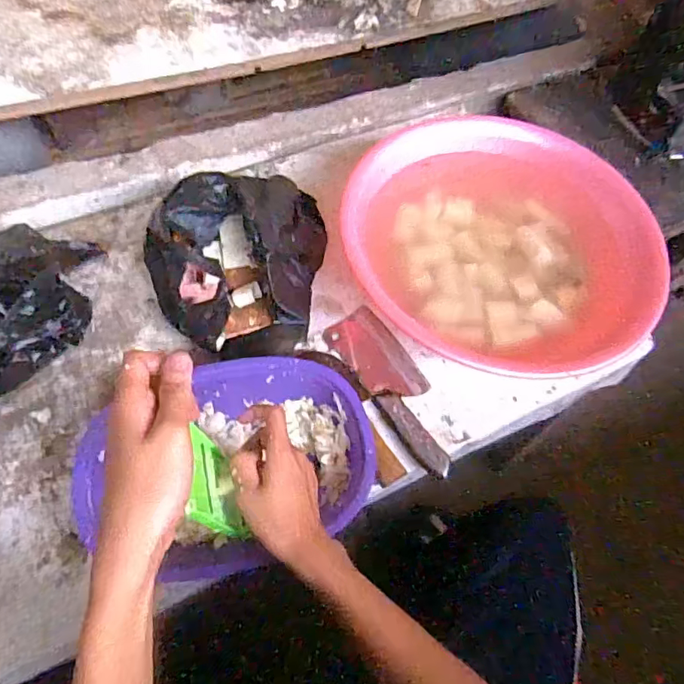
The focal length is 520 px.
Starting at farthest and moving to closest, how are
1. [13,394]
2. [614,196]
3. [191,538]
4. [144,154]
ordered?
[144,154], [614,196], [13,394], [191,538]

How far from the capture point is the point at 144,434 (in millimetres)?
325

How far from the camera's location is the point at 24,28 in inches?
34.67

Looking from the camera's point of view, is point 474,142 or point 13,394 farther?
point 474,142

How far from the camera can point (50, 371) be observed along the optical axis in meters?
0.650

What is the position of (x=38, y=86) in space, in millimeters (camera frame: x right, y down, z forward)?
(-479, -403, 812)

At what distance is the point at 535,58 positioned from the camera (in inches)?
38.71

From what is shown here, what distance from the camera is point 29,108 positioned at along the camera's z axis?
813 mm

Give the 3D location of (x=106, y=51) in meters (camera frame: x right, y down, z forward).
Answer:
(-0.396, -0.488, 0.867)

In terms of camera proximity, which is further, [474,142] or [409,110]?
[409,110]

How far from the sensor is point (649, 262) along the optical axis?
66.6 cm

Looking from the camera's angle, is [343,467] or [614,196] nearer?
[343,467]

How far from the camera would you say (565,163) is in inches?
28.87

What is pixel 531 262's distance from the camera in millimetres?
718

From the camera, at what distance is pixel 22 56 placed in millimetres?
843

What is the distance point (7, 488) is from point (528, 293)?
0.682m

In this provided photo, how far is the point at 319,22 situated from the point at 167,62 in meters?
0.295

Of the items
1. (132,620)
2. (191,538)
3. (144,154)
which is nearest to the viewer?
(132,620)

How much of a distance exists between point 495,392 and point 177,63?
2.445 feet

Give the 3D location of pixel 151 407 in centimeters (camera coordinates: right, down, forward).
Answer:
(-12.6, 4.3, 34.0)

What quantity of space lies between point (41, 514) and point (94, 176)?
498 millimetres

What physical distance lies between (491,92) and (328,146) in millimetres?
340

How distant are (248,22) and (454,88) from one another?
399 millimetres
